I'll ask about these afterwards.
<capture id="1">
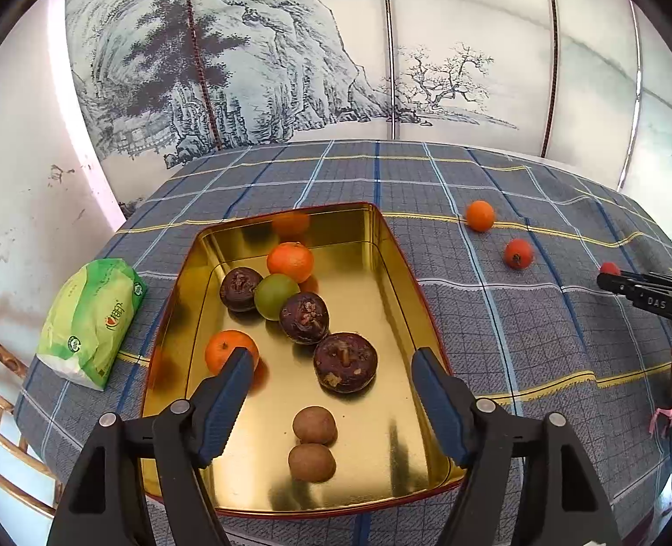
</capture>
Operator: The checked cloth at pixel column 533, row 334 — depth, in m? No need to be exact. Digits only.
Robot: 0.18
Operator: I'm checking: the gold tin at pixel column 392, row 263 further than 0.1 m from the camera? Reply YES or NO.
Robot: YES
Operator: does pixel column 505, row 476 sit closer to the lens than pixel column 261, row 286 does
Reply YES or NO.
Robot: YES
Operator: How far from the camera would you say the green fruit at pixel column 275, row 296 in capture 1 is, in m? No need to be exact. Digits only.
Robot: 0.20
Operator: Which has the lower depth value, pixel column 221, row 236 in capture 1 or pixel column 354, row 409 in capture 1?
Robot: pixel column 354, row 409 in capture 1
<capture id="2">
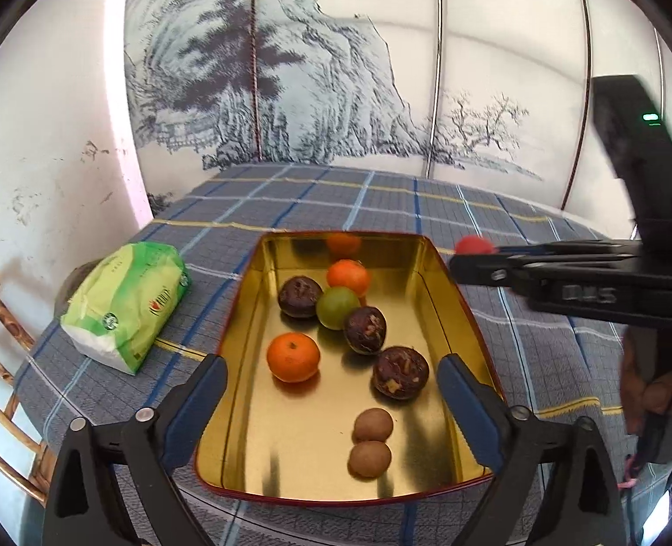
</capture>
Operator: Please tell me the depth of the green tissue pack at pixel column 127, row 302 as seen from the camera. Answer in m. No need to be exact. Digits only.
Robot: 0.19
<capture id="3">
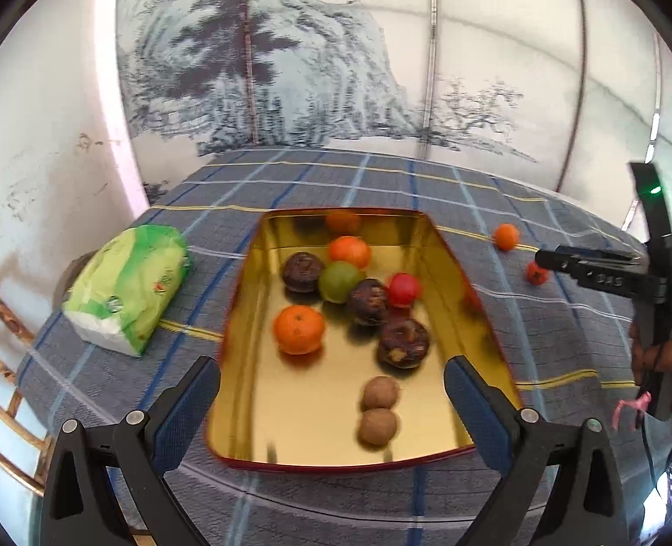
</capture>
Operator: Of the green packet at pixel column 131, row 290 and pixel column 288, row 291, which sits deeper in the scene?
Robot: pixel column 288, row 291
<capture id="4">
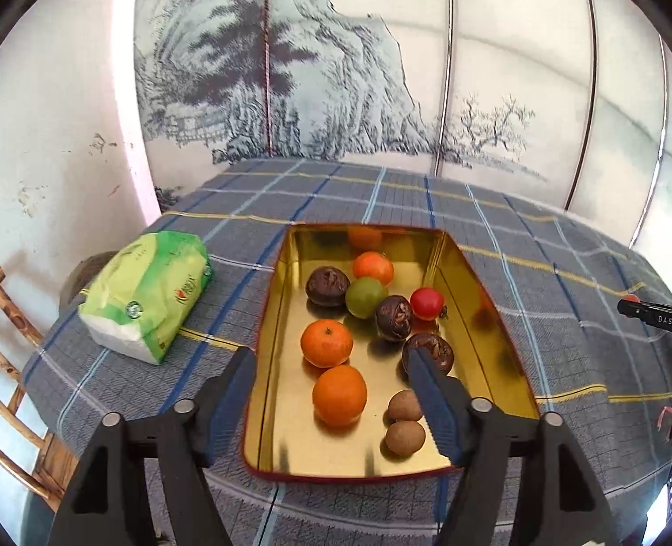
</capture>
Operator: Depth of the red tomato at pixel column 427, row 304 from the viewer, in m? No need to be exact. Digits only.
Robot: 0.23
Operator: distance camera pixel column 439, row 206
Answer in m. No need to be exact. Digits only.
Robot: 0.46
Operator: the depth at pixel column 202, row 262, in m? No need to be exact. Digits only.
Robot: 0.25
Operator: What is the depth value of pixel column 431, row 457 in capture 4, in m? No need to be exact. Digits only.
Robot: 0.15
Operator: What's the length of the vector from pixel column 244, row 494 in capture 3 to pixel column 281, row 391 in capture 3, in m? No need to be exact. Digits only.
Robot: 0.08
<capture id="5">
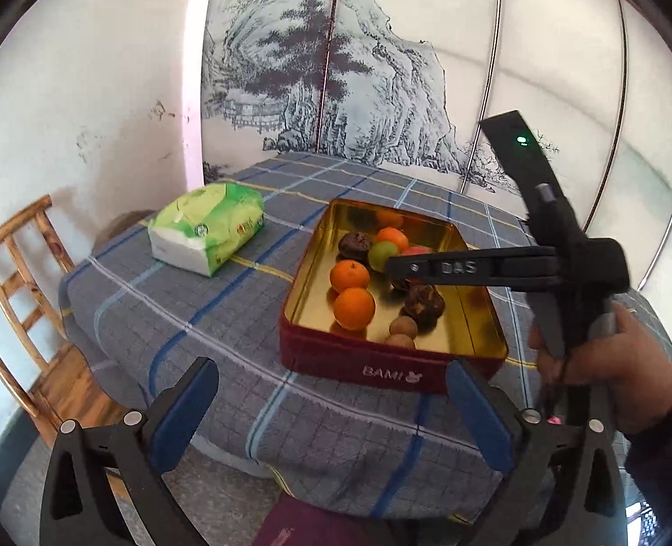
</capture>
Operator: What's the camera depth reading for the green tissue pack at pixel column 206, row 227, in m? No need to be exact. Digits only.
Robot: 0.27
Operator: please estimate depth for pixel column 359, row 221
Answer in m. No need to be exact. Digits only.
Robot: 0.37
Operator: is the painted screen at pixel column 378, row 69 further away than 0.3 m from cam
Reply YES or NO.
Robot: YES
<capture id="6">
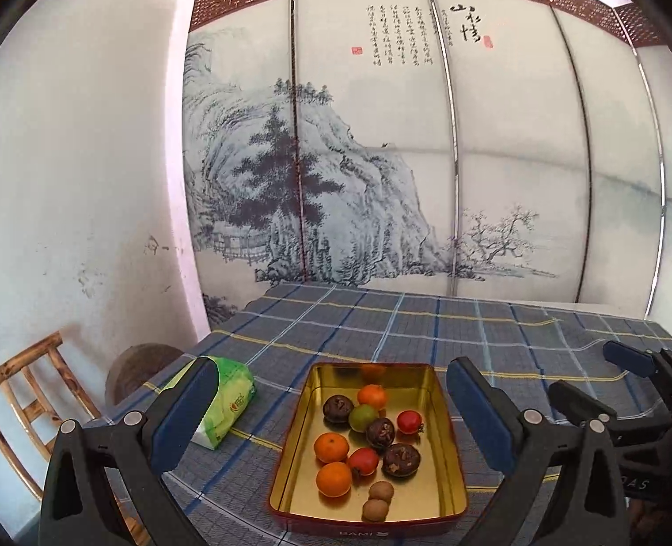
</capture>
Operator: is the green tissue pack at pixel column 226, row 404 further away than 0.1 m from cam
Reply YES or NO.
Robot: YES
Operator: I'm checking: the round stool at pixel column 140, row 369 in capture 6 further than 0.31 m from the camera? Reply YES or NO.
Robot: YES
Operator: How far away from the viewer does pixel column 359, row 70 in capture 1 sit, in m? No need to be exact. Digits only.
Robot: 0.55
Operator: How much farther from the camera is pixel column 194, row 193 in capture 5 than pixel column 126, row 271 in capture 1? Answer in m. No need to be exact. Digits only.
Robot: 0.06
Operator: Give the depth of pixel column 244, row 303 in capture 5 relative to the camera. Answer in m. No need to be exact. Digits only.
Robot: 0.25
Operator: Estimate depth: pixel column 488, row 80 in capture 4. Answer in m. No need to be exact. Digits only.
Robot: 0.52
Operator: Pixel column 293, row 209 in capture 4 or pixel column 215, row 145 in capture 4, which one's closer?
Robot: pixel column 293, row 209 in capture 4
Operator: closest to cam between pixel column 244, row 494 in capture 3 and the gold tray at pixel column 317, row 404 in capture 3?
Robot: pixel column 244, row 494 in capture 3
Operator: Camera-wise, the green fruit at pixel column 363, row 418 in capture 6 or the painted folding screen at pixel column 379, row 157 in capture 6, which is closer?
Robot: green fruit
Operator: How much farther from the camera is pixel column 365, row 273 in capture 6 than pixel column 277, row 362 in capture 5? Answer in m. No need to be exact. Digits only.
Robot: 0.69
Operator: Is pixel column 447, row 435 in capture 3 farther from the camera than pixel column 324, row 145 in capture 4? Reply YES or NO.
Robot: NO
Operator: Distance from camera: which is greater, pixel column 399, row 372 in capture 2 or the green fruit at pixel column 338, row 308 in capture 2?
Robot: green fruit at pixel column 338, row 308 in capture 2
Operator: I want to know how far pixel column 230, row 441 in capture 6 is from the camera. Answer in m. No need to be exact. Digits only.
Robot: 0.28
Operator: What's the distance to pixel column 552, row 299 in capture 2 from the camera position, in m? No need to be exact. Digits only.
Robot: 0.08
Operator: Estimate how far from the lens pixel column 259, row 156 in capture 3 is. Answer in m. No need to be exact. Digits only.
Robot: 0.60
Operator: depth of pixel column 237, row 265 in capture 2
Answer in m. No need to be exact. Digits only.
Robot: 0.31
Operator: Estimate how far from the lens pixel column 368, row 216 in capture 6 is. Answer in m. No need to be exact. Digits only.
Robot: 0.83
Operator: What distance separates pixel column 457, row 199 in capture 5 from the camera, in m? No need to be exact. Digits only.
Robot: 0.62
